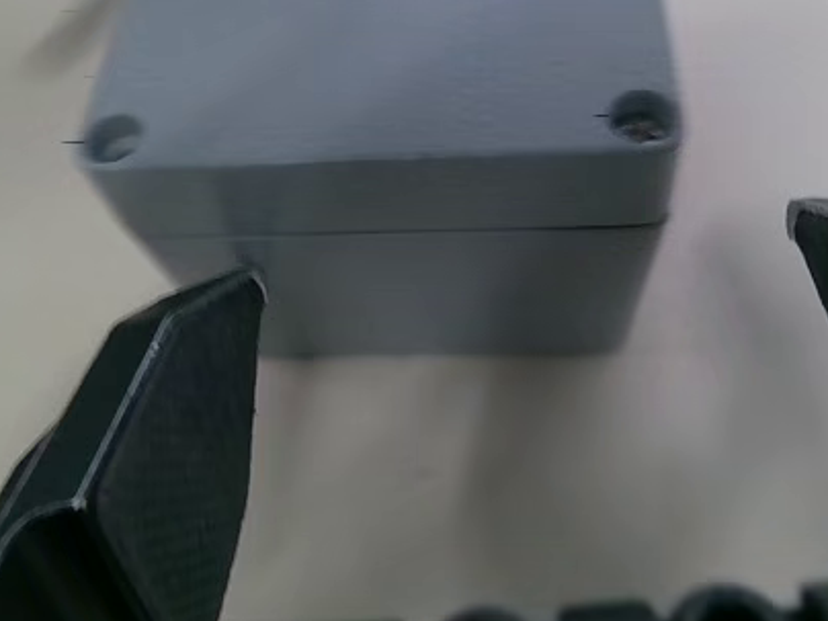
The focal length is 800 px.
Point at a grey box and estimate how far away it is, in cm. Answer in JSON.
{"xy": [388, 93], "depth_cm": 9.2}
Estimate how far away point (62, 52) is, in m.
0.17
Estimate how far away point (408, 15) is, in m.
0.10
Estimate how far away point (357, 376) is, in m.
0.13
